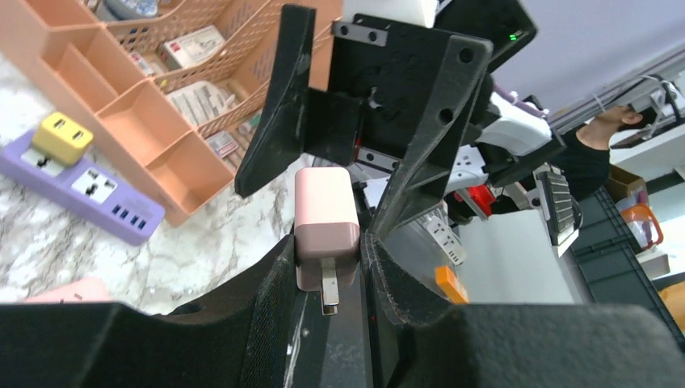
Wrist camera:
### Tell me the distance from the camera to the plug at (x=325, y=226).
0.14 m

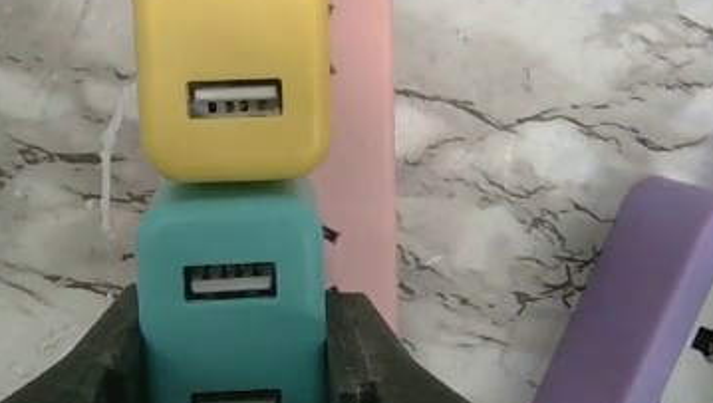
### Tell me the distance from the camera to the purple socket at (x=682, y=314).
0.18 m

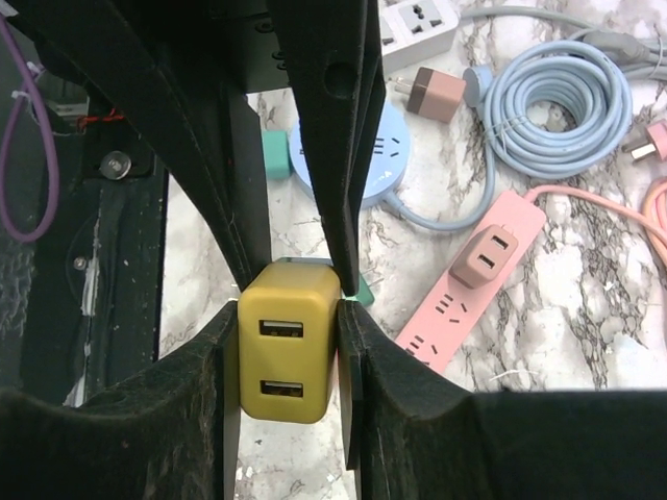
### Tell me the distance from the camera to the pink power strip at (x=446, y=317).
0.37 m

